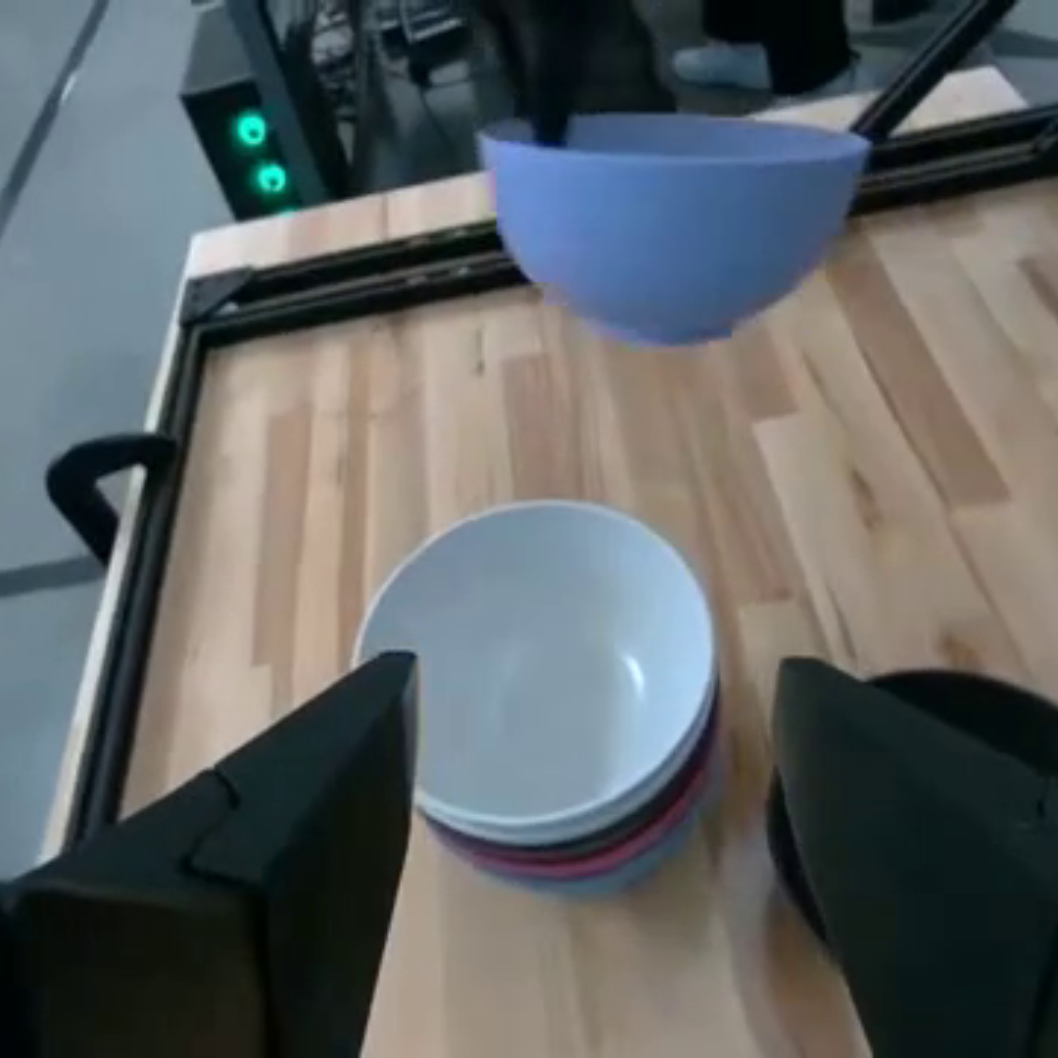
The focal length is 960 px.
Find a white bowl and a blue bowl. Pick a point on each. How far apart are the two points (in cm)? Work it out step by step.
White bowl: at (542, 603), depth ≈ 45.7 cm
Blue bowl: at (668, 218), depth ≈ 33.2 cm
Gap across the image ≈ 14.9 cm
Depth gap = 45.7 − 33.2 = 12.5 cm
Total distance = √(gap across the image² + depth gap²) = √(14.9² + 12.5²) = 19.4 cm
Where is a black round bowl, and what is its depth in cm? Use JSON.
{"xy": [974, 703], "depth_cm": 42.4}
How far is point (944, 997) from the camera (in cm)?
7.3
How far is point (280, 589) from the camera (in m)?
0.62
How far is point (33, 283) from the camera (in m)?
2.73
